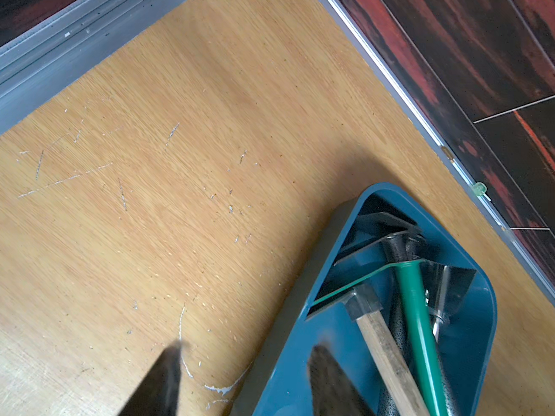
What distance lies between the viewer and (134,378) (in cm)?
26.3

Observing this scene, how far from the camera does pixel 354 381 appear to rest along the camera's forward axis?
1.240 feet

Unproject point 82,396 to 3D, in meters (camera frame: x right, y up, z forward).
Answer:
(-0.178, -0.161, 0.242)

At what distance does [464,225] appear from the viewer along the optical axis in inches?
20.76

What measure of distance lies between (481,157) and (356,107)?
0.757 ft

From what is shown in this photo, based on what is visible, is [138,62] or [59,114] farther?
[138,62]

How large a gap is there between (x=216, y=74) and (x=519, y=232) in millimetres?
589

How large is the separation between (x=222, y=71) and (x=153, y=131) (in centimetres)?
11.5

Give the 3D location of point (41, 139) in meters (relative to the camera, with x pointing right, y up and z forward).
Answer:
(-0.229, 0.062, 0.244)

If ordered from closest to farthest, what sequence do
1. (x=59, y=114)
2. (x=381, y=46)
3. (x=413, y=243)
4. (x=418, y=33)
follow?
1. (x=59, y=114)
2. (x=413, y=243)
3. (x=418, y=33)
4. (x=381, y=46)

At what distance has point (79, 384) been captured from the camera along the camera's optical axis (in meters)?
0.241

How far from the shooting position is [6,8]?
0.239 m

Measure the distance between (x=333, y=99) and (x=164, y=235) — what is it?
296 millimetres

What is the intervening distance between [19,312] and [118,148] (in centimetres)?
16.6

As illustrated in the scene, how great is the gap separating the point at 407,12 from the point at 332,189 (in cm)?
25.4

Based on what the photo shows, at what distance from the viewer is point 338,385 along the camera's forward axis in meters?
0.079

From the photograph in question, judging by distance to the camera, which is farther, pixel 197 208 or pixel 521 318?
pixel 521 318

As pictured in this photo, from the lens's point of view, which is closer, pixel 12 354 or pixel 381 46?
pixel 12 354

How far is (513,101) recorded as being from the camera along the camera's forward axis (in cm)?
42.2

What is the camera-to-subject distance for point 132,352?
0.869 feet

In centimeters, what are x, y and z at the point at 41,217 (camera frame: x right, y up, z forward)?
(-22.1, -0.9, 23.8)

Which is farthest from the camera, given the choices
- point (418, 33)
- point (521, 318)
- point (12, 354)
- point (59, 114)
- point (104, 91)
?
point (521, 318)

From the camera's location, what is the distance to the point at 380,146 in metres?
0.456
